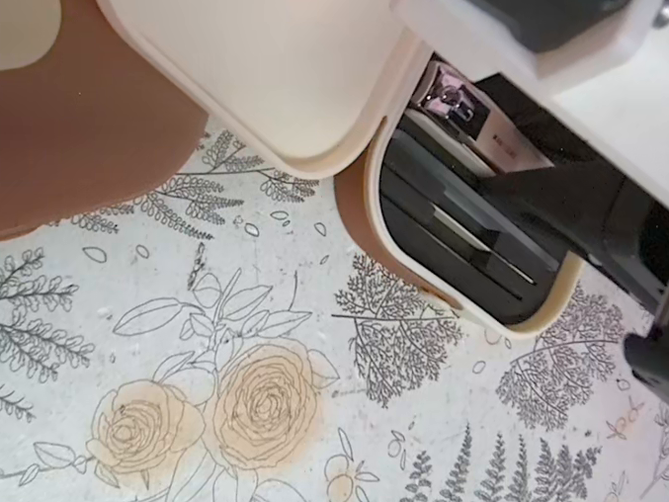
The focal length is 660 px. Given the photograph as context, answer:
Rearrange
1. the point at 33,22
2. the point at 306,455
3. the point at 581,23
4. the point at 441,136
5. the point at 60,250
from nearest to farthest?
the point at 581,23 < the point at 33,22 < the point at 60,250 < the point at 441,136 < the point at 306,455

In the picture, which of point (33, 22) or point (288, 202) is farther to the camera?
point (288, 202)

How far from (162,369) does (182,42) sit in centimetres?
9.3

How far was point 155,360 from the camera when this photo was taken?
19.1 cm

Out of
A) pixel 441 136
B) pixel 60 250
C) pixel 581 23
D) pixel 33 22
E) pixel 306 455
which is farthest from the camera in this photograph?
pixel 306 455

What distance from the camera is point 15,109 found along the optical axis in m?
0.136

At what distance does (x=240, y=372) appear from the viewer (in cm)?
20.6

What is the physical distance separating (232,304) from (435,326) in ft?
0.256

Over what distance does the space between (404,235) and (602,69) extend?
0.372ft

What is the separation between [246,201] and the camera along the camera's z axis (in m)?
0.197

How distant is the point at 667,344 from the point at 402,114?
0.309 feet

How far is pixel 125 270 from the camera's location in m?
0.182

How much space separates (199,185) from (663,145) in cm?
12.0

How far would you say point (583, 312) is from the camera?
0.283 meters

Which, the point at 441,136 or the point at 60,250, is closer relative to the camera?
the point at 60,250

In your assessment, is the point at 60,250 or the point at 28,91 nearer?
the point at 28,91

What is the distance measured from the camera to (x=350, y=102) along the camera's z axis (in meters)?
0.174

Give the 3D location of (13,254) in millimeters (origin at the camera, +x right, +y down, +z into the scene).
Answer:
(-83, 0, 167)

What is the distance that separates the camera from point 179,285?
192 millimetres

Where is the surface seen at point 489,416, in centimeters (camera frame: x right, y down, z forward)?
(5.7, 5.7, 26.4)

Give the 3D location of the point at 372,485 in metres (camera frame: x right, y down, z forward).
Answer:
(0.012, 0.074, 0.240)

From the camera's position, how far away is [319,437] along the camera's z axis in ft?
0.737

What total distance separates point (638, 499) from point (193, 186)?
25.5cm
